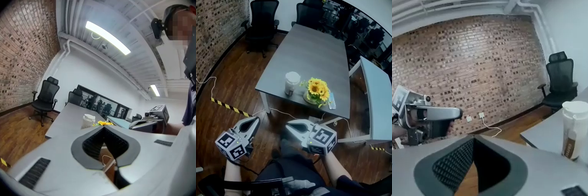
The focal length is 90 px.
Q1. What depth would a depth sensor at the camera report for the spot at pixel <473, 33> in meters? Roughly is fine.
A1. Estimated at 1.5 m.

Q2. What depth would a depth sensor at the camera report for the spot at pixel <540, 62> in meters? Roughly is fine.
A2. Estimated at 2.1 m.

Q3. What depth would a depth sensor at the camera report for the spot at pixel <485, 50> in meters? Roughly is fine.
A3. Estimated at 1.6 m.

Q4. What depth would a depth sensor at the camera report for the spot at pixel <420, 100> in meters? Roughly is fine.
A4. Estimated at 0.2 m.

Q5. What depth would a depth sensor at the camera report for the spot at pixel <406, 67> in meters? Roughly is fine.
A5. Estimated at 1.2 m.

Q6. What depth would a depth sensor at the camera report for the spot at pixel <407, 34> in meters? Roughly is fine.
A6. Estimated at 1.1 m.

